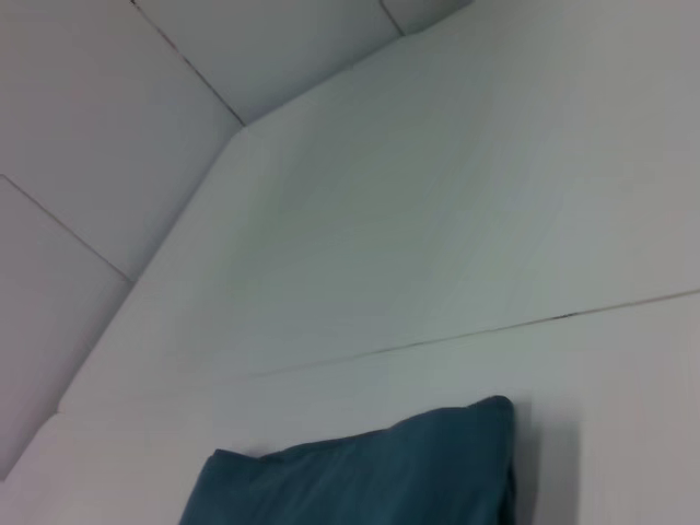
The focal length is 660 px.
What distance separates the point at x=343, y=163 from the point at x=158, y=137? Measure in cm. Just the number.
Answer:
44.1
How much distance separates the camera from the point at x=35, y=349? Measure in cm. Just the number.
Answer:
90.3
Check if the point at x=76, y=92 is closer to camera than the point at x=343, y=163. Return a boolean.
Answer:
False
Camera-to-point at x=627, y=463 range? Measure in cm. Just the number.
Answer:
32.7
